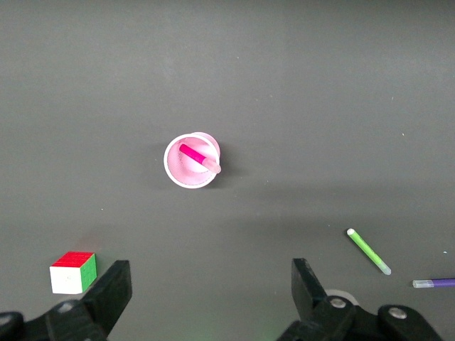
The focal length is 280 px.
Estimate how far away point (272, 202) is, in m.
0.559
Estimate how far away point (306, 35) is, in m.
0.490
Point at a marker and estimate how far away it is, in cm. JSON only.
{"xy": [200, 159], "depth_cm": 46.9}
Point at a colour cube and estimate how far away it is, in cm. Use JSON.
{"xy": [72, 272], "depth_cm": 54.0}
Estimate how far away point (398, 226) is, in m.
0.564
